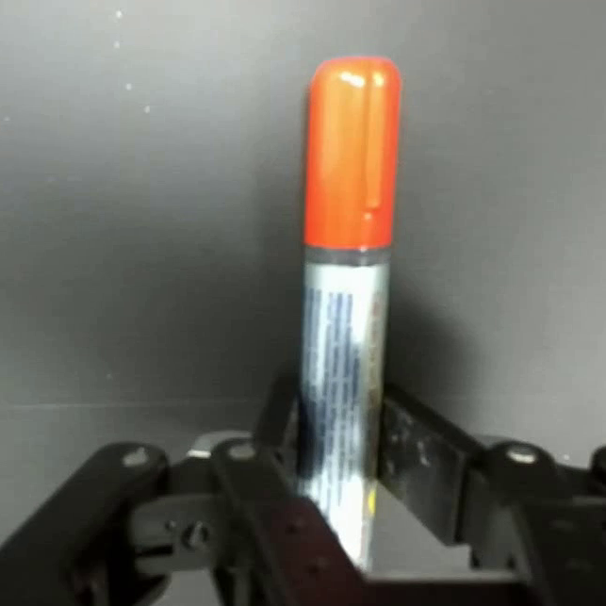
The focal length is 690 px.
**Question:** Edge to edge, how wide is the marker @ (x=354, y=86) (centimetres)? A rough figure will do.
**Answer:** around 2 centimetres

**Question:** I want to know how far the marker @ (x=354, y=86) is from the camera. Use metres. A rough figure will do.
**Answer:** around 0.14 metres

